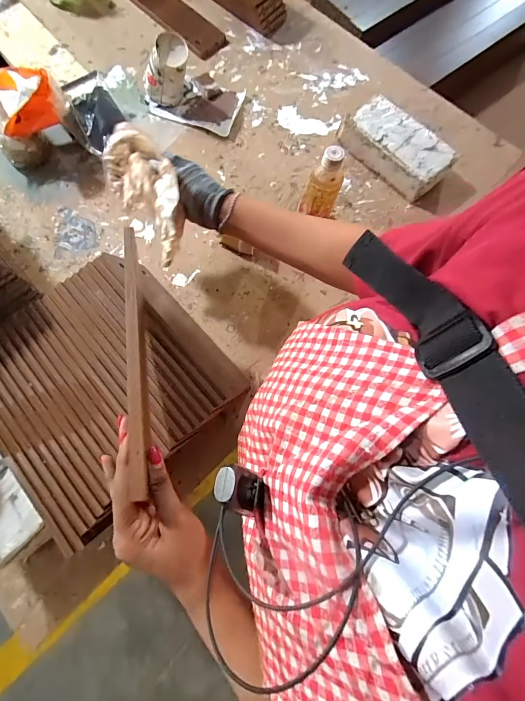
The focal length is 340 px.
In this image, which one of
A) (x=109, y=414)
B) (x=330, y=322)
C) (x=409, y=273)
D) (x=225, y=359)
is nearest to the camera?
(x=409, y=273)

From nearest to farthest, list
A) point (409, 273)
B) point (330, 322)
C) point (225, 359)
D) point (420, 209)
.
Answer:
point (409, 273) → point (330, 322) → point (225, 359) → point (420, 209)

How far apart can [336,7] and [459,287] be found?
6.697ft

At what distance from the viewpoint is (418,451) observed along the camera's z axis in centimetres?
18.9

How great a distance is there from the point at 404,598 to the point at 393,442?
0.062 meters

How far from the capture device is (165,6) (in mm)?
730

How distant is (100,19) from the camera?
0.722 metres

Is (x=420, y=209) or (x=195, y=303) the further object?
(x=420, y=209)

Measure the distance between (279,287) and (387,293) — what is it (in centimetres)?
40.1

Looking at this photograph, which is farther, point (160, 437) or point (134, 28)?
point (134, 28)

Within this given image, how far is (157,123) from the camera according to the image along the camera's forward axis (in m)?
0.690

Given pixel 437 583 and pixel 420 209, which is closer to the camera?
pixel 437 583

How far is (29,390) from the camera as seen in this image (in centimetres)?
44.1

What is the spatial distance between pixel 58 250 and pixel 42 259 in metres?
0.033

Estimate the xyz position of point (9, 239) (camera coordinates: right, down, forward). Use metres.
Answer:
(-0.502, -0.222, 0.602)

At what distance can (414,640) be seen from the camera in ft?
0.502

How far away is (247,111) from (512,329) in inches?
30.82

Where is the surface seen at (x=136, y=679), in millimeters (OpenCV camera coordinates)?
(-467, 1164, 1314)

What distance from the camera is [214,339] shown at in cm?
59.3

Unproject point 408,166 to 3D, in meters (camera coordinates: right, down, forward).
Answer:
(0.271, -0.356, 0.642)

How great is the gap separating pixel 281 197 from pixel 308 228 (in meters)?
0.303

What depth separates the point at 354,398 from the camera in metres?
0.211

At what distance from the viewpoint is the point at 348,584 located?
0.167 m
